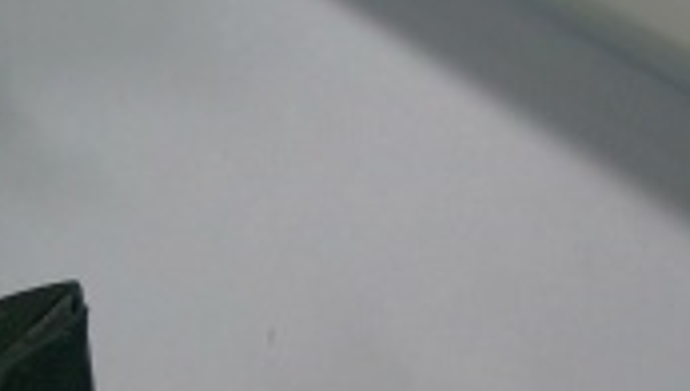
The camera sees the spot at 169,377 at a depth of 221 mm.
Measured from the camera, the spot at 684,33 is 259 mm away.
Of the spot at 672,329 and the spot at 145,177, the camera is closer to the spot at 672,329.
